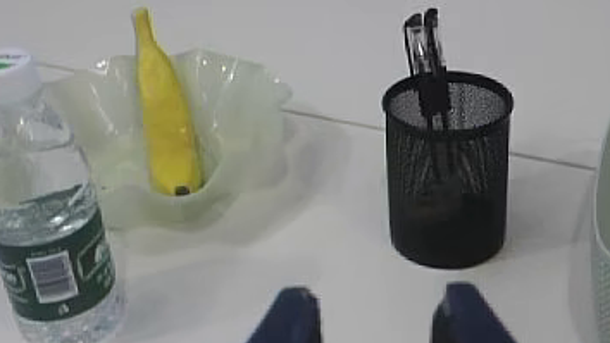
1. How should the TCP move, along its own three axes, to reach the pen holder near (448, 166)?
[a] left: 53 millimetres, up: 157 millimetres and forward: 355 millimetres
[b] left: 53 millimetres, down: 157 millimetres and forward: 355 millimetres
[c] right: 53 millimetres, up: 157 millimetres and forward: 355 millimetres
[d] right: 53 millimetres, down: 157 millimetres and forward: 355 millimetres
d
